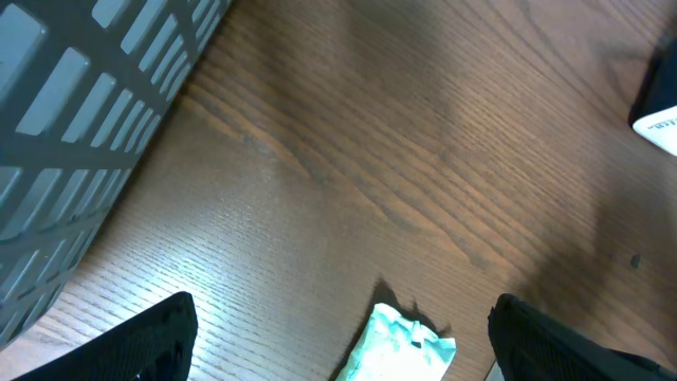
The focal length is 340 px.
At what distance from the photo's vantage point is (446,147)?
304mm

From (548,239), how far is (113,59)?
360 millimetres

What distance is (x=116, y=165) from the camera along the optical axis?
0.175 meters

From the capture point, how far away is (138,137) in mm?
186

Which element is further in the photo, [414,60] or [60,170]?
[414,60]

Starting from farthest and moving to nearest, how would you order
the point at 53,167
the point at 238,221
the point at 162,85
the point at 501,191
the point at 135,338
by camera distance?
1. the point at 501,191
2. the point at 238,221
3. the point at 162,85
4. the point at 53,167
5. the point at 135,338

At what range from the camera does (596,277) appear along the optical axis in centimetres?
34.0

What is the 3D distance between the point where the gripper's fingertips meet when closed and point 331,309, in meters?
0.196

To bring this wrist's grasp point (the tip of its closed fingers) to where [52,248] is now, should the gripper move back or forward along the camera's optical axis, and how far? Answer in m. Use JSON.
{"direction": "forward", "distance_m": 0.054}

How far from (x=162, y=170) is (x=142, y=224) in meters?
0.042

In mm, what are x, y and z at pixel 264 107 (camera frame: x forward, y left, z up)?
(269, 60, 66)

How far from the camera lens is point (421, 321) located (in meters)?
0.298

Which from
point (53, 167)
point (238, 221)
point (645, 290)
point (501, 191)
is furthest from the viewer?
point (645, 290)

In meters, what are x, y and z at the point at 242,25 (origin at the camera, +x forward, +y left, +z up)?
(0.266, 0.076, 0.129)

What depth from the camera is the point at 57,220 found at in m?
0.139

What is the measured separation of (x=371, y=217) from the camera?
0.288 metres

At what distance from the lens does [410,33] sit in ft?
0.973

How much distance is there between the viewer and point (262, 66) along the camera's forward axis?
26.9 cm

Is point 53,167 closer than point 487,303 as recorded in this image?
Yes

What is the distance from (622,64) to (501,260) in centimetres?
24.1

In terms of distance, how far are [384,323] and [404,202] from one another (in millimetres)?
99

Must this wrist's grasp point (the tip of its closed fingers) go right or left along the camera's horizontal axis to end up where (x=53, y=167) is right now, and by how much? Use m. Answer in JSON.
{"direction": "left", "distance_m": 0.094}

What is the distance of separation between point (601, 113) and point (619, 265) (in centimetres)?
15.5

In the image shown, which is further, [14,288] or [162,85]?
[162,85]

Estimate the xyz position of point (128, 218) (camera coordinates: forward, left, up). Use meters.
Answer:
(0.248, 0.154, -0.020)

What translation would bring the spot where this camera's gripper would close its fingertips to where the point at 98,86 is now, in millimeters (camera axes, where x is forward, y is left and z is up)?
(19, 80, 69)

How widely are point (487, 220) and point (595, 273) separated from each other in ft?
0.444
